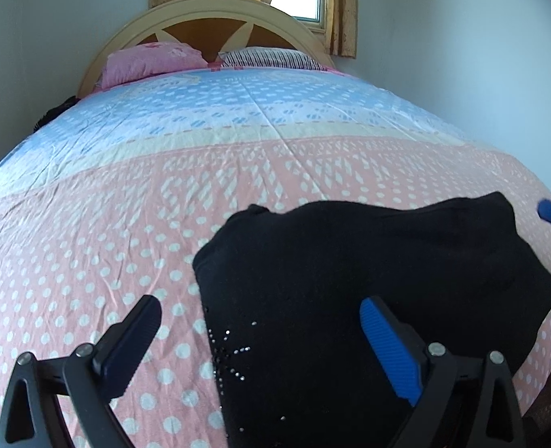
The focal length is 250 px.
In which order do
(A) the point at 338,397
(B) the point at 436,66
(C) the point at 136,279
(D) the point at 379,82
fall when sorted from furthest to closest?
(D) the point at 379,82 → (B) the point at 436,66 → (C) the point at 136,279 → (A) the point at 338,397

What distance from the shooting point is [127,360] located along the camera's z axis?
65mm

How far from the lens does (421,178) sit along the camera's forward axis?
288mm

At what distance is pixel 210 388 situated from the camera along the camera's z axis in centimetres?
10.8

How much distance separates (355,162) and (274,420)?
0.993 feet

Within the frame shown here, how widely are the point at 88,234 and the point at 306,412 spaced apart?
0.234 metres

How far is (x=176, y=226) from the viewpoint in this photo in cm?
20.7

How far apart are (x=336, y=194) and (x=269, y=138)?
0.530ft

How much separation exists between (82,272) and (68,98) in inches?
76.93

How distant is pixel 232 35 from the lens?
1.304 m

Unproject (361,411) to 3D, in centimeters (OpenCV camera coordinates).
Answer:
(4.2, 8.6, 8.5)

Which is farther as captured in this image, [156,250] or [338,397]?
[156,250]

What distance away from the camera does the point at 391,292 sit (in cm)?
12.2

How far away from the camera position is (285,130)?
38.8 centimetres

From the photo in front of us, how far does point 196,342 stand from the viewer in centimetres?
12.9

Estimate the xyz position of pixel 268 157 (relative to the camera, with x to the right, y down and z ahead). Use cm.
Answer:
(-0.9, -8.6, 31.0)

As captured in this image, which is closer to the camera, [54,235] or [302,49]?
[54,235]

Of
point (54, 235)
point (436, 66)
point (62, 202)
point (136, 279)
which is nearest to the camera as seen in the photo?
point (136, 279)

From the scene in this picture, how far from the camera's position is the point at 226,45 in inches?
52.86

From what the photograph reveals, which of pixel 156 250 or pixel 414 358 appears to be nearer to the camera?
pixel 414 358

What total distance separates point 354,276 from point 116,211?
0.229 meters

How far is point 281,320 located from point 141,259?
0.125 meters

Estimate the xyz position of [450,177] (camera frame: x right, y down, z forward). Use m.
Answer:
(0.267, -0.072, 0.302)
